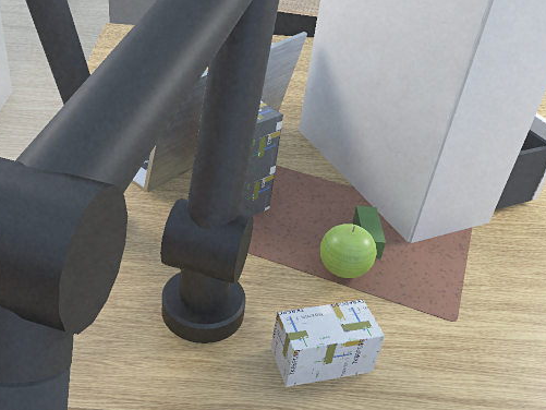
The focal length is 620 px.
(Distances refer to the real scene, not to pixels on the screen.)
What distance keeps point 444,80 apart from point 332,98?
0.273 metres

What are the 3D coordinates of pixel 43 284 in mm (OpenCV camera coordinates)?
(-111, 38, 287)

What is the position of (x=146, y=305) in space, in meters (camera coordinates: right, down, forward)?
(-0.168, 0.134, 0.806)

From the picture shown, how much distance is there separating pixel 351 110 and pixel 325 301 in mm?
349

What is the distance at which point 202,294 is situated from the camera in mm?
745

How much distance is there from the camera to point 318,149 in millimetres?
1160

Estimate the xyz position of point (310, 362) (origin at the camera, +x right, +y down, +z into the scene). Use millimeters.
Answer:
(42, 182, 718)

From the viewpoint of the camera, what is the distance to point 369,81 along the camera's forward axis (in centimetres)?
98.2

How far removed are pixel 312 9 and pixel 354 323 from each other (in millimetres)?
1636

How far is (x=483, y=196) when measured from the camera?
38.98 inches

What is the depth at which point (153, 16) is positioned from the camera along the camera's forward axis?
1.450 feet

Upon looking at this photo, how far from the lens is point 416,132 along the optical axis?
2.982 ft

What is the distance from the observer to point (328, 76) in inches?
42.63

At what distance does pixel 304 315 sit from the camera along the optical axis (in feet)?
2.422

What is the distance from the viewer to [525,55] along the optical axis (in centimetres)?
83.5
